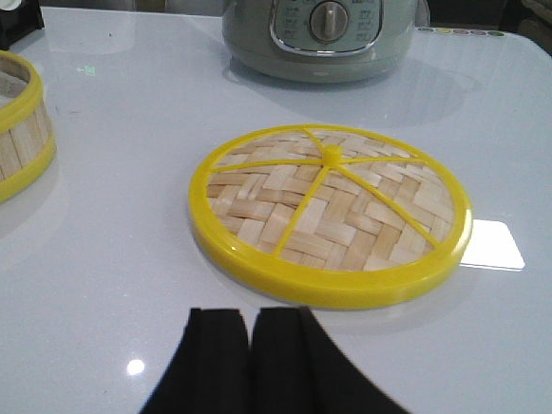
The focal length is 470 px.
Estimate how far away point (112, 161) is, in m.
0.428
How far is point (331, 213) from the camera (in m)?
0.323
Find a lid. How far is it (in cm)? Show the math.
Location: (325, 216)
Endpoints: (189, 196), (469, 236)
Span in pixels = sqrt((469 - 189)**2 + (236 - 196)**2) = 283 px
Real span ~ 20.2 cm
Depth = focal length * real span / span in pixels = 470 * 20.2 / 283 = 33.5 cm
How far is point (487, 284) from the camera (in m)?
0.318
